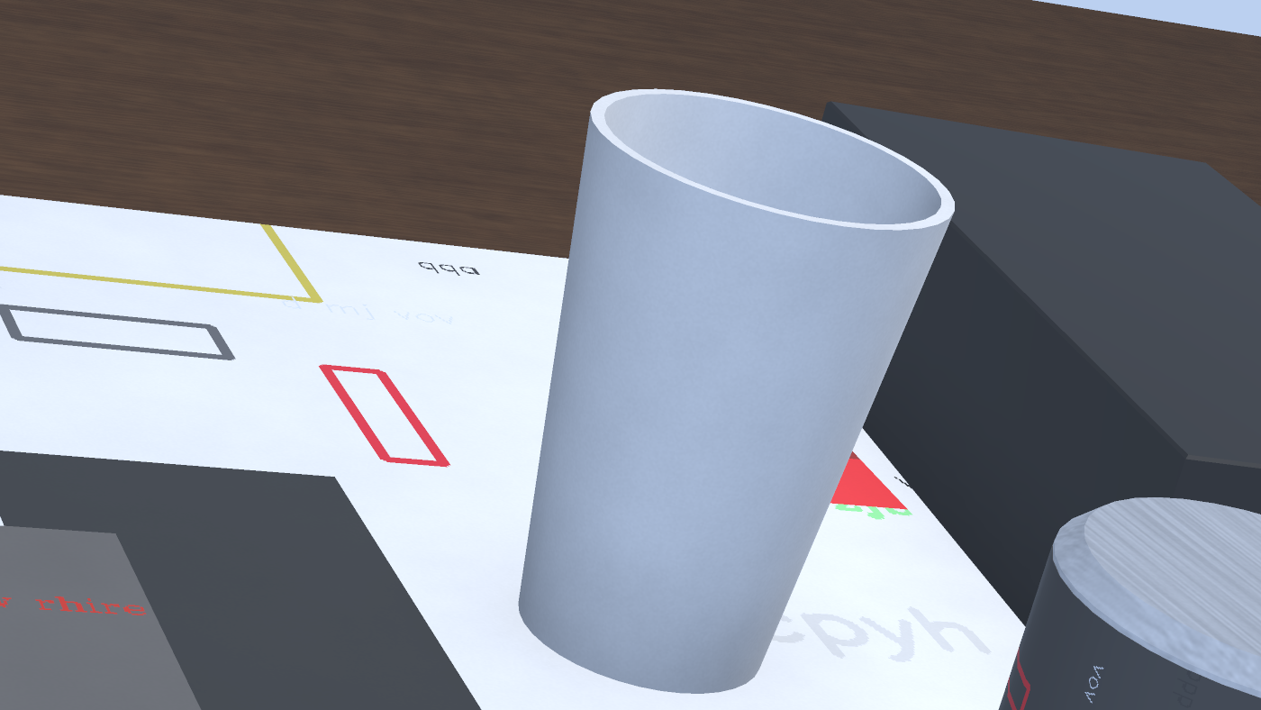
Please give distance of the spot at x=380, y=683 from the cup at x=712, y=375. approximately 9.4 centimetres
At what distance from the camera does the cup at x=712, y=375 appear? approximately 67.3 centimetres
Distance from camera: which is greater, the spot at x=1097, y=29 or the spot at x=1065, y=621? the spot at x=1097, y=29
How far away does the spot at x=618, y=226 sit from the point where this was shot? approximately 67.4 centimetres
If you measured from the camera, would the spot at x=1216, y=241 or the spot at x=560, y=405 be closer? the spot at x=560, y=405
